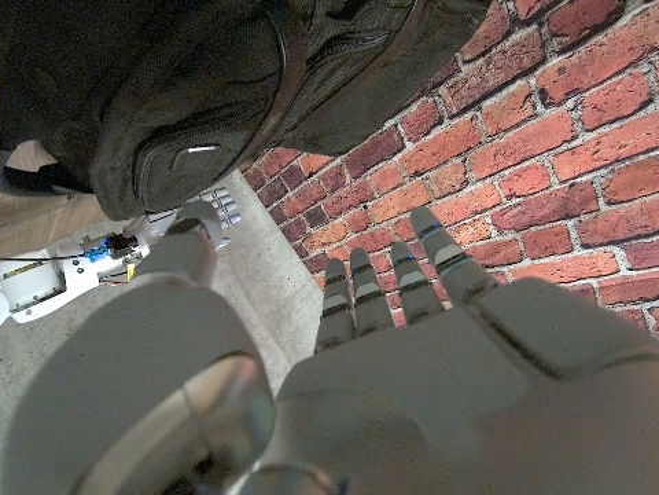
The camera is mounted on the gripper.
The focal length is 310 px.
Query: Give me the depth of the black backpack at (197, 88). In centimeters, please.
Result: In camera coordinates, the black backpack at (197, 88) has a depth of 16.5 cm.
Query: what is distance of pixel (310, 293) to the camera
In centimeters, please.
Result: The distance from the camera to pixel (310, 293) is 123.9 cm.
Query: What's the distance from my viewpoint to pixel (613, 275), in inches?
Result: The depth of pixel (613, 275) is 23.6 in.
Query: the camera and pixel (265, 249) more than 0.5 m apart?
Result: Yes.
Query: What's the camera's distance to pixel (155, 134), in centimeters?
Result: The camera is separated from pixel (155, 134) by 19.7 cm.
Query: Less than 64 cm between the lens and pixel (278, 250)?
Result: No.
